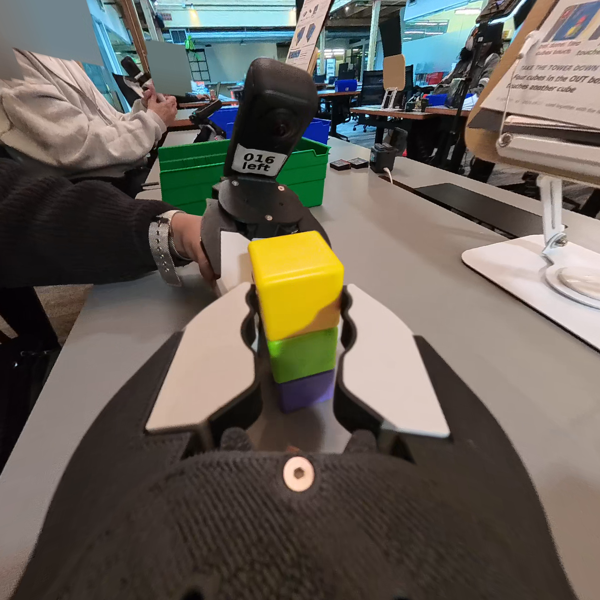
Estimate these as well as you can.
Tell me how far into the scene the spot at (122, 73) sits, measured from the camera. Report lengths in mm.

4511 mm.

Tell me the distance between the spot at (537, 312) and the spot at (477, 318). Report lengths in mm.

65 mm.

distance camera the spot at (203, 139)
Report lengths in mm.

886 mm.

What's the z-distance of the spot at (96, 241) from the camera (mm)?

271 mm.

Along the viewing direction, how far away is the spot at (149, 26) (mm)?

4715 mm.

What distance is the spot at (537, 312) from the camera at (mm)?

260 mm.

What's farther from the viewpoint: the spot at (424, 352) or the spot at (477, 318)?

The spot at (477, 318).

